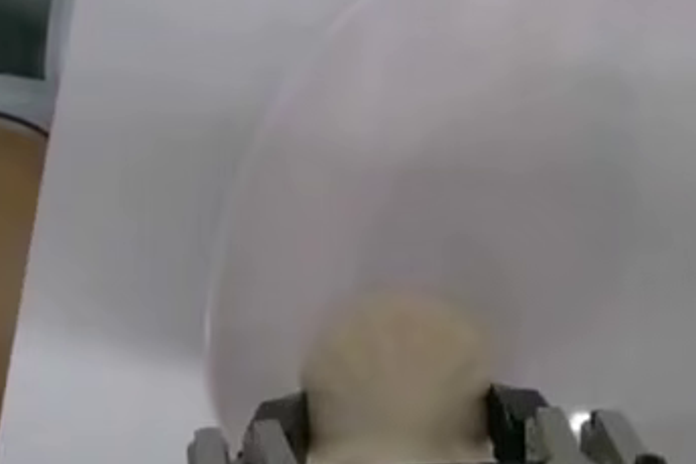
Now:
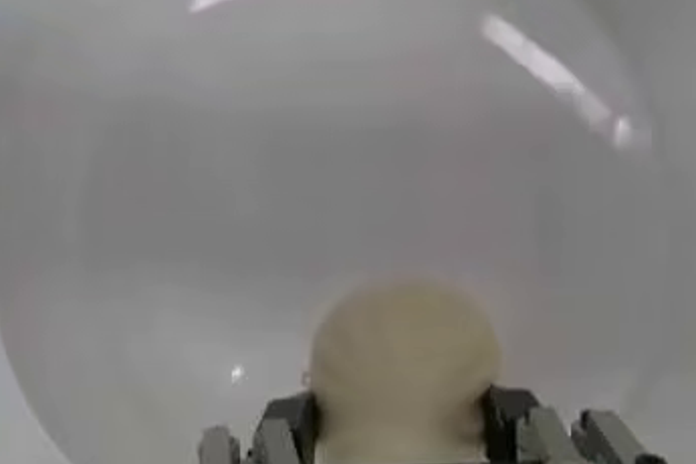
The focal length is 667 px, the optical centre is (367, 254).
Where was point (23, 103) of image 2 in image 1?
[264, 141]
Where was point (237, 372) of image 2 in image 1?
out of view
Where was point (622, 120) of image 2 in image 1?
out of view
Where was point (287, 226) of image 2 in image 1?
[581, 319]
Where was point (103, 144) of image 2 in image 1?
[356, 196]
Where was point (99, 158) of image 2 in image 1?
[349, 214]
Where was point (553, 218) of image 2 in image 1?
out of view
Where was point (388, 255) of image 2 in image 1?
out of view
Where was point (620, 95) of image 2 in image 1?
out of view
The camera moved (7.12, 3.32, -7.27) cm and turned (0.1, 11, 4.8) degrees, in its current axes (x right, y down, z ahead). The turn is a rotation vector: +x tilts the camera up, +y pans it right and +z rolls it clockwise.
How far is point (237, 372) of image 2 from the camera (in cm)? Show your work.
Same point in image 1: out of view, so can't triangulate
Estimated depth ≈ 32.0 cm
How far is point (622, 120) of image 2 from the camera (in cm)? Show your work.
Same point in image 1: out of view, so can't triangulate
Estimated depth ≈ 34.6 cm
